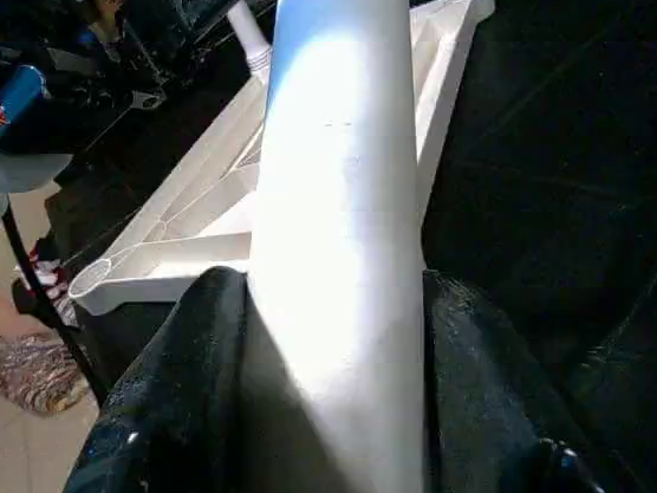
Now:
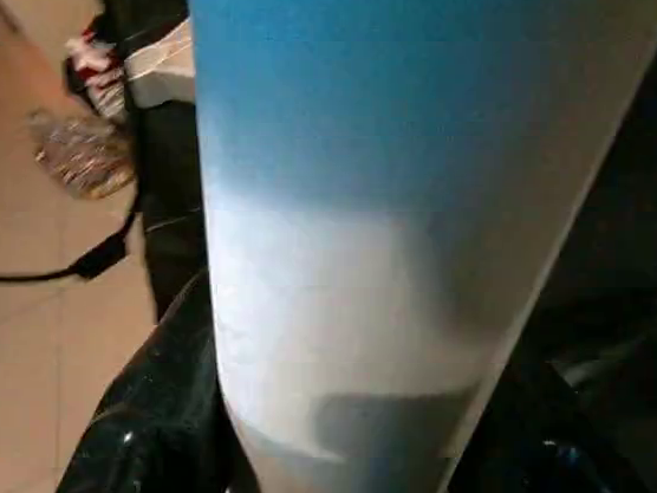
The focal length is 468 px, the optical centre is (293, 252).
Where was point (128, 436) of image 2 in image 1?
on the gripper
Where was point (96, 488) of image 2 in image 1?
on the gripper
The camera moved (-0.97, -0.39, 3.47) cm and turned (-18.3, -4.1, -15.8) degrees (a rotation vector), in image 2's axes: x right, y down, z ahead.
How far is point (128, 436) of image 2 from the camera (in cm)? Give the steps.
Same point in image 1: it moves with the camera, so can't triangulate
Depth by eye ≈ 6.0 cm
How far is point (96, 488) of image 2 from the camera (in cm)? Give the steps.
Same point in image 1: it moves with the camera, so can't triangulate
Depth by eye ≈ 5.5 cm
